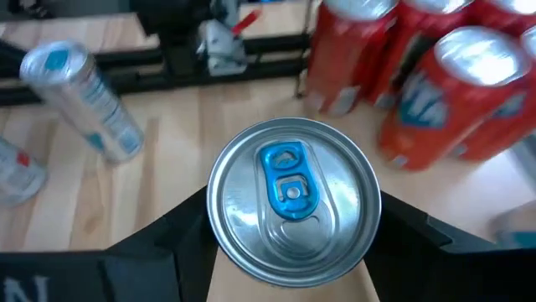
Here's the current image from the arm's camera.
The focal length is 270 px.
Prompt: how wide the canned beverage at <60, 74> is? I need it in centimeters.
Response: 5.1 centimeters

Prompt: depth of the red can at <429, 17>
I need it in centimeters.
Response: 21.6 centimeters

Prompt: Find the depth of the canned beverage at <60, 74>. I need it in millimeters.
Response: 221 millimeters

